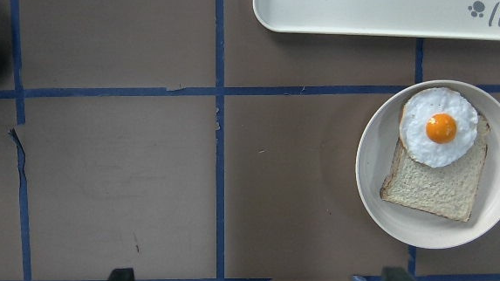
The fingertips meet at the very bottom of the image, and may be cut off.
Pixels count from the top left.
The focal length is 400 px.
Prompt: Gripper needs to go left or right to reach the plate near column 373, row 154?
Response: right

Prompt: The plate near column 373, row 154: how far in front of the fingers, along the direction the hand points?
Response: 32.9 cm

